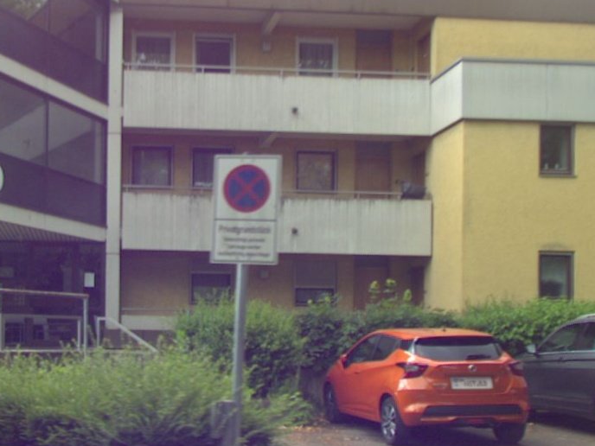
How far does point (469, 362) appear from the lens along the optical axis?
11.0 meters

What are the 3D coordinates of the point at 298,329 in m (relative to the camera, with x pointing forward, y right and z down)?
(13.76, -0.01, 1.64)

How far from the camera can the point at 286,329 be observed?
13574 millimetres

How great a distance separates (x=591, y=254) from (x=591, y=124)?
2.73 meters

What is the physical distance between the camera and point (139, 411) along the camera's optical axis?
486 cm

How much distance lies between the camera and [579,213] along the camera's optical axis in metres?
20.0

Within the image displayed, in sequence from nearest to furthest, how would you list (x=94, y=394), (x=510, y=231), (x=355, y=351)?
(x=94, y=394) < (x=355, y=351) < (x=510, y=231)

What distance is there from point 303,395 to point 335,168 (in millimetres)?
16536

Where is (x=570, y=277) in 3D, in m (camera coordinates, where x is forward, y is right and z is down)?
(19.86, 5.75, 1.19)

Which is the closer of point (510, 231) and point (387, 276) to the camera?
point (510, 231)

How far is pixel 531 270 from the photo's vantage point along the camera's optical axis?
19629 millimetres

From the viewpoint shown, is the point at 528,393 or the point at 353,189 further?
the point at 353,189

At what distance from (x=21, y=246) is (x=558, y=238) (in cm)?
1669

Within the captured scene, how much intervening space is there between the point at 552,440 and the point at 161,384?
8126mm

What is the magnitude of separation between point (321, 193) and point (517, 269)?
4505 mm

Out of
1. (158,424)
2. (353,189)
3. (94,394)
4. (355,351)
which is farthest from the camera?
(353,189)

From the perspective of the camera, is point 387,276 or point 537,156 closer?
point 537,156

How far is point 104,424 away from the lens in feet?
16.0

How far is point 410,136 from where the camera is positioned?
2108 cm

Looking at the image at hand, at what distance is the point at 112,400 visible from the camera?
520cm

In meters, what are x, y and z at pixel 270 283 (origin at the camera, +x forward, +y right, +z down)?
(21.30, -0.70, 1.43)

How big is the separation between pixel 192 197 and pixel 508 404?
33.8 ft

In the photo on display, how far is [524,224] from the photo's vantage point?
19708 millimetres
